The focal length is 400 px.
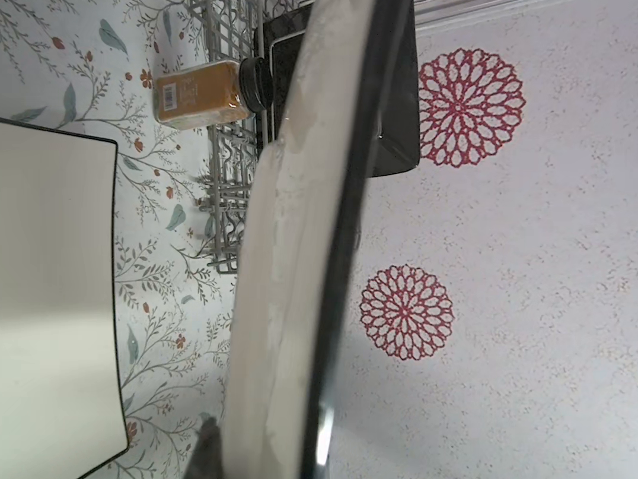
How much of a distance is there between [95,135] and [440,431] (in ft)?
2.56

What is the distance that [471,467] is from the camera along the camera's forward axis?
2.633ft

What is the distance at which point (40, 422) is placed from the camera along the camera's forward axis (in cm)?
23.7

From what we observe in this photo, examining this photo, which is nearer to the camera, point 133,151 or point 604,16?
point 133,151

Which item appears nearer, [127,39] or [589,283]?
[127,39]

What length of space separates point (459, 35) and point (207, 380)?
737 mm

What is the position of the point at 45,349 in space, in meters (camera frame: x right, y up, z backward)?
(-0.181, -0.069, -0.240)

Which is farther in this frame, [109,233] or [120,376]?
[120,376]

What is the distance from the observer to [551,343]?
766mm

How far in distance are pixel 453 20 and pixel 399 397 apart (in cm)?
68.7

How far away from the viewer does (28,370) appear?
229 millimetres

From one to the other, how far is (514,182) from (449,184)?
104 millimetres

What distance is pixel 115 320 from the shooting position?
0.30 meters

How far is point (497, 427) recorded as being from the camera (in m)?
0.79

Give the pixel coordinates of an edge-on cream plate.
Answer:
[297,235]

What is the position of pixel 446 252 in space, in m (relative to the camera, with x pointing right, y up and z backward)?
(0.231, -0.021, -0.808)

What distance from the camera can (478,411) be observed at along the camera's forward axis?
79.8 centimetres

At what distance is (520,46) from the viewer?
77.0 cm
